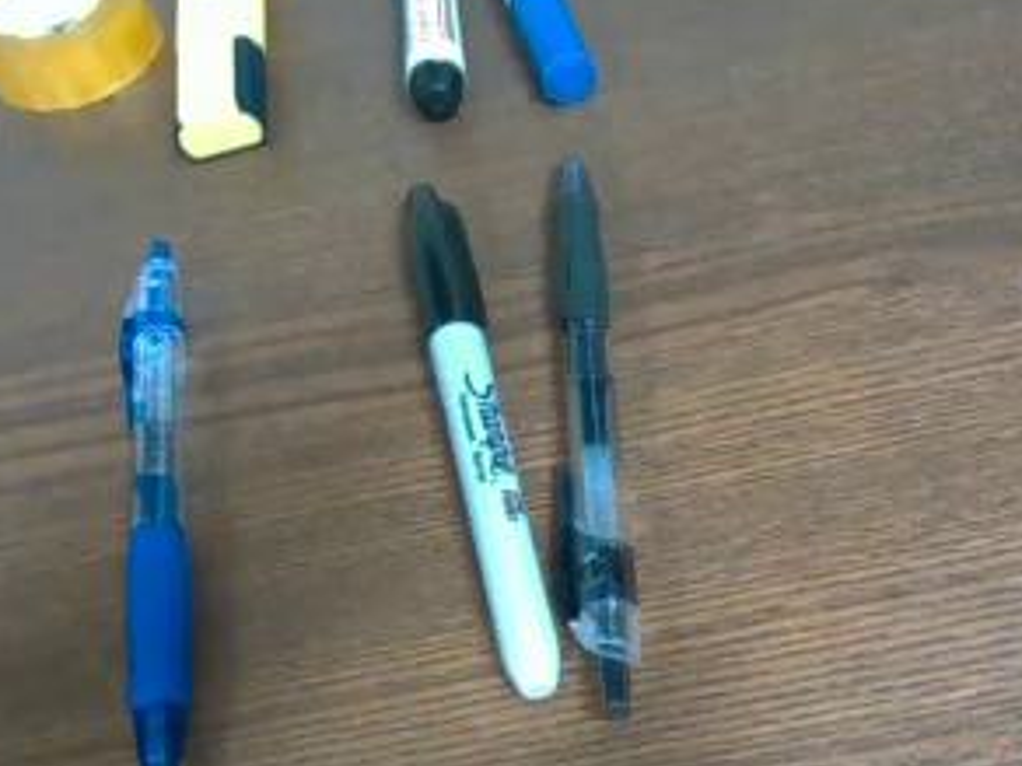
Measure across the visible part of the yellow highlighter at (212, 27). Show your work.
Physical size ≈ 2.5 cm
Endpoints: (176, 27), (264, 27)
Size in the image = 264 - 176 = 88 px
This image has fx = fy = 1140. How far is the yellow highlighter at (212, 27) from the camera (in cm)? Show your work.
Distance from the camera = focal length · physical size / size in the image = 1140 · 2.5 / 88 = 32.4 cm
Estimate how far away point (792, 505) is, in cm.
22.4
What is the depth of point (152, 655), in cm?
21.4
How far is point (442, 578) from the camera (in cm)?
22.7
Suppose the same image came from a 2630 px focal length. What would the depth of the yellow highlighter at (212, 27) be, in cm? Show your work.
Distance from the camera = focal length · physical size / size in the image = 2630 · 2.5 / 88 = 74.7 cm
